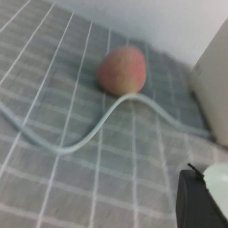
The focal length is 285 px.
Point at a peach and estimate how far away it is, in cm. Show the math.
Position in the image: (121, 71)
Edge pixels: (96, 76), (146, 66)
Apparent size = sqrt((146 - 96)**2 + (76 - 66)**2) = 51 px
Real size ~ 8.1 cm
Distance = focal length * real size / apparent size = 285 * 8.1 / 51 = 45.3 cm
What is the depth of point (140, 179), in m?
0.350
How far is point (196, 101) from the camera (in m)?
0.580
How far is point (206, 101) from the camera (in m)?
0.529
